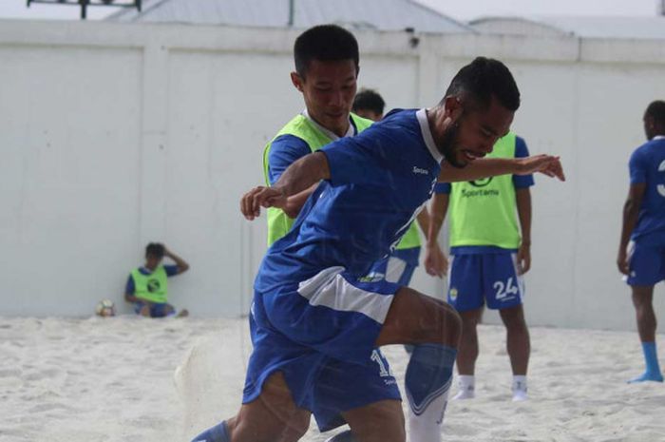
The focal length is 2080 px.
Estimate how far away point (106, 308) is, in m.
20.68
